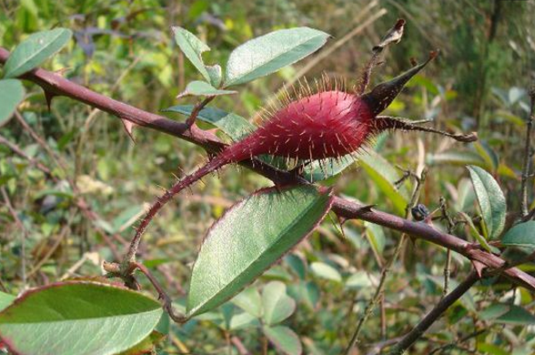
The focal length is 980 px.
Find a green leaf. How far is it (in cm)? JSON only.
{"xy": [253, 240], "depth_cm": 22.3}
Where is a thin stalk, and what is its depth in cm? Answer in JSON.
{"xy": [388, 267], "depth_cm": 33.0}
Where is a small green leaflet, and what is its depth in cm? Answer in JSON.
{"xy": [271, 53], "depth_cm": 25.0}
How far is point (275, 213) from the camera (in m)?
0.229
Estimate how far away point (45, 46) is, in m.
0.234
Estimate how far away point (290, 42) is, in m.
0.254
